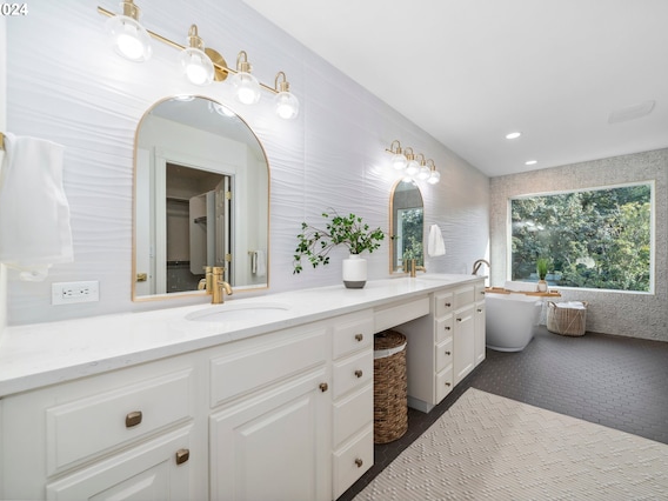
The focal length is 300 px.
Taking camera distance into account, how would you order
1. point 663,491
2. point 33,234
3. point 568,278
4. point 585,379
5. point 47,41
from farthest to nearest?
1. point 568,278
2. point 585,379
3. point 663,491
4. point 47,41
5. point 33,234

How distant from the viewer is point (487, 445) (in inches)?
69.3

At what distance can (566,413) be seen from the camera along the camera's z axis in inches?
81.3

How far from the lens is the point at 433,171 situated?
2.95 metres

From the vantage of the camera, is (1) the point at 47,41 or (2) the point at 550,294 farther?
(2) the point at 550,294

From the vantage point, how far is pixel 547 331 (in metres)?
4.18

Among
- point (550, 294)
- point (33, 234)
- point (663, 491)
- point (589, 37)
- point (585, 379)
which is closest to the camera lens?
point (33, 234)

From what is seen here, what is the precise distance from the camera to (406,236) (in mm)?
2929

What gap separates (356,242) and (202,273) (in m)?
0.98

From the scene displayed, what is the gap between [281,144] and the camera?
185 cm

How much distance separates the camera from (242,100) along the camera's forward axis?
59.6 inches

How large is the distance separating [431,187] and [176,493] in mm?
3213

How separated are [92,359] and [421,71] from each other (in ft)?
8.19

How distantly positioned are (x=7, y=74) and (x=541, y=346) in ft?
15.5

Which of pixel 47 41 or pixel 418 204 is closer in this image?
pixel 47 41

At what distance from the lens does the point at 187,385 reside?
2.84 ft

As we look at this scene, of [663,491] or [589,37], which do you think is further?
[589,37]

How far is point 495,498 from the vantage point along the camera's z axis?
4.53 ft

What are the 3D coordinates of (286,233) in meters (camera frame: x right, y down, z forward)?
(-0.28, -0.11, 1.87)

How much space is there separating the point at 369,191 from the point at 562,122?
87.5 inches

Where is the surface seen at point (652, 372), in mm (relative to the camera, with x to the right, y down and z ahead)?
(3030, 1156, 2689)

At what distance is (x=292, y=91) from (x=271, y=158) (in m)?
0.51

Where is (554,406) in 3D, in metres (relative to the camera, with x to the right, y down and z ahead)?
(1.66, 1.17, 2.17)
